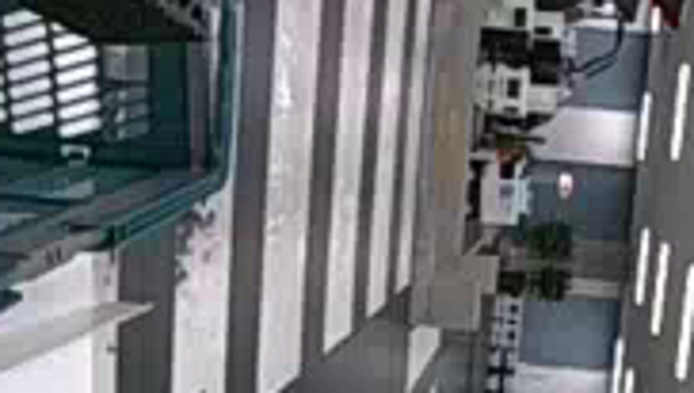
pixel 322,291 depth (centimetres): 408
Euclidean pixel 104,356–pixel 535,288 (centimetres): 1129
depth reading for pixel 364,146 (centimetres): 470
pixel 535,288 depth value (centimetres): 1284
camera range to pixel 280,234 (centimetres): 344
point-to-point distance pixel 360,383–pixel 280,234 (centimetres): 201
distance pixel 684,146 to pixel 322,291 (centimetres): 698
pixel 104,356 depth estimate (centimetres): 219
